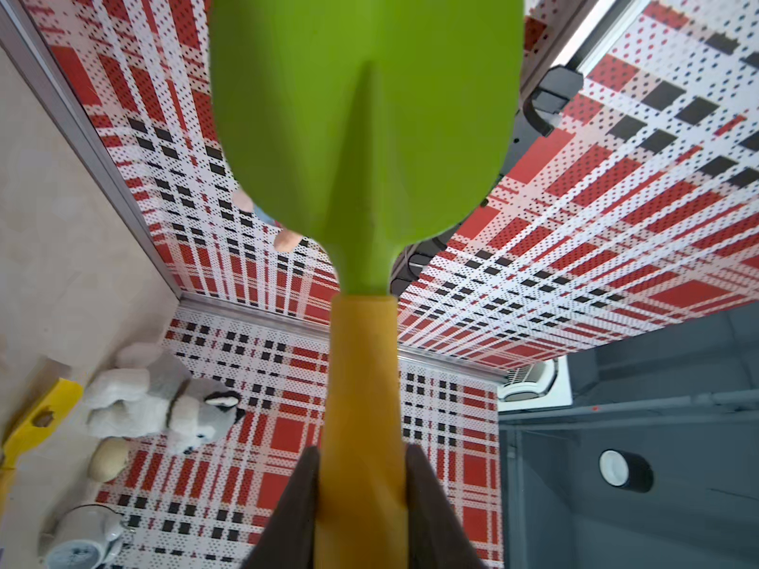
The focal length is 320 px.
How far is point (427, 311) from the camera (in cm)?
69.3
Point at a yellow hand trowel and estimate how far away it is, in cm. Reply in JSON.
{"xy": [43, 417], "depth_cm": 40.9}
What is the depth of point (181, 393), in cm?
55.9
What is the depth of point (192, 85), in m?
0.355
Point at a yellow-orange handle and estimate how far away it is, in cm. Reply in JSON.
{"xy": [360, 526], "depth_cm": 6.9}
